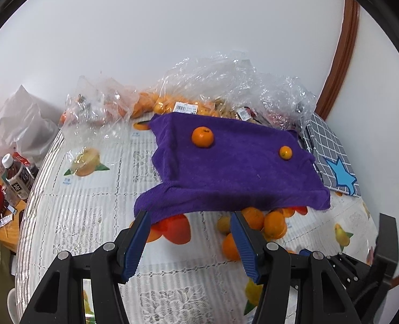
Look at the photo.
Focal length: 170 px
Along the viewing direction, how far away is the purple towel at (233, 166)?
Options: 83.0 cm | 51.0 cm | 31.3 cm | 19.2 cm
31.3 cm

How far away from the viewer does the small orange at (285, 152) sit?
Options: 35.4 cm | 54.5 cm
35.4 cm

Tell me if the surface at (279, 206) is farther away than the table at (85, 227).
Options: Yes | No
Yes

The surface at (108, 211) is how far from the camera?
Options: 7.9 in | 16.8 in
7.9 in

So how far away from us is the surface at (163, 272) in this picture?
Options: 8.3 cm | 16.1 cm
16.1 cm

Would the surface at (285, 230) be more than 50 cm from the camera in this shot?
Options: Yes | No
No

